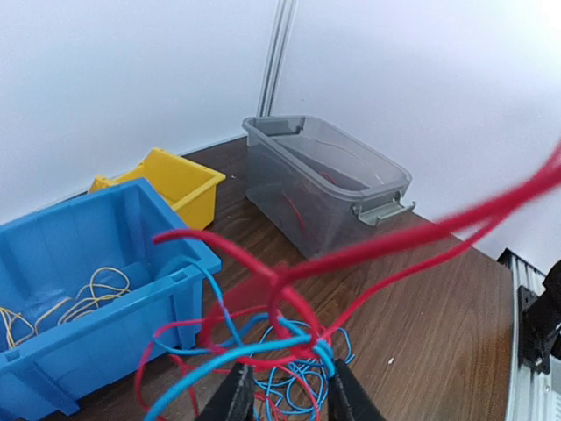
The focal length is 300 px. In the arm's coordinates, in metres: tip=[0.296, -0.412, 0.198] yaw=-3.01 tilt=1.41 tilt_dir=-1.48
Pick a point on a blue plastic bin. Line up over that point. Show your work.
Blue plastic bin: pixel (53, 247)
Where the gripper would land: below the picture
Offset right in the picture ≈ -0.226 m
Offset up in the picture ≈ 0.131 m
Picture right, in the arm's axes = (cos(yaw), sin(yaw)) = (cos(-3.01), sin(-3.01)) = (-0.991, -0.131)
Picture up, in the arm's axes = (-sin(yaw), cos(yaw)) = (0.131, -0.991)
Move = offset right × picture right + offset up × picture up = -0.226 × (-0.991, -0.131) + 0.131 × (0.131, -0.991) = (0.241, -0.100) m
Target = tip + move = (0.296, -0.412) + (0.241, -0.100) = (0.537, -0.512) m
Length of the move = √(0.241² + (-0.100)²) = 0.261 m
Already lined up (within 0.02 m)? 0.261 ≥ 0.02, so no
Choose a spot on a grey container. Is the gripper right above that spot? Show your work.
Grey container: pixel (324, 188)
Where the gripper would land: below the picture
Offset right in the picture ≈ 0.047 m
Offset up in the picture ≈ 0.237 m
Picture right, in the arm's axes = (cos(yaw), sin(yaw)) = (cos(-3.01), sin(-3.01)) = (-0.991, -0.131)
Picture up, in the arm's axes = (-sin(yaw), cos(yaw)) = (0.131, -0.991)
Move = offset right × picture right + offset up × picture up = 0.047 × (-0.991, -0.131) + 0.237 × (0.131, -0.991) = (-0.016, -0.241) m
Target = tip + move = (0.296, -0.412) + (-0.016, -0.241) = (0.280, -0.653) m
Length of the move = √((-0.016)² + (-0.241)²) = 0.242 m
Lined up (within 0.02 m)? 0.242 ≥ 0.02, so no
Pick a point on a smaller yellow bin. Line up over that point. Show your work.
Smaller yellow bin: pixel (186, 183)
Where the gripper would land: below the picture
Offset right in the picture ≈ -0.134 m
Offset up in the picture ≈ 0.330 m
Picture right, in the arm's axes = (cos(yaw), sin(yaw)) = (cos(-3.01), sin(-3.01)) = (-0.991, -0.131)
Picture up, in the arm's axes = (-sin(yaw), cos(yaw)) = (0.131, -0.991)
Move = offset right × picture right + offset up × picture up = -0.134 × (-0.991, -0.131) + 0.330 × (0.131, -0.991) = (0.176, -0.309) m
Target = tip + move = (0.296, -0.412) + (0.176, -0.309) = (0.472, -0.721) m
Length of the move = √(0.176² + (-0.309)²) = 0.356 m
Already lined up (within 0.02 m)? 0.356 ≥ 0.02, so no
